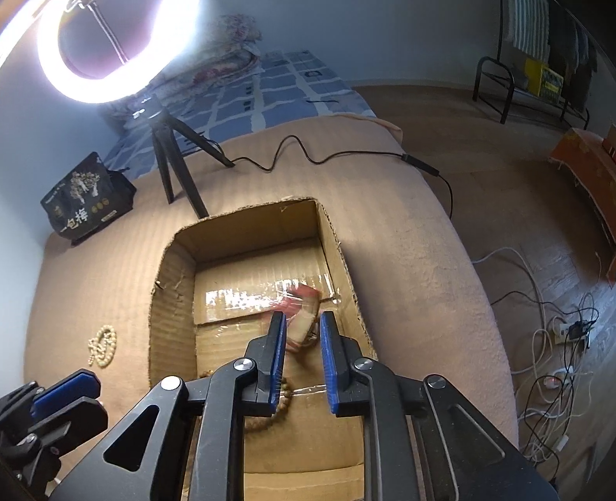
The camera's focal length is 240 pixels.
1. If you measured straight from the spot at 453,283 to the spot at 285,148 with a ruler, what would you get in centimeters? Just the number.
33.4
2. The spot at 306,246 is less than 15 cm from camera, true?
no
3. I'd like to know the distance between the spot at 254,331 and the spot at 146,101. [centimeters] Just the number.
31.2
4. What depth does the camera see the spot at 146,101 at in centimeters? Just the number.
20.8
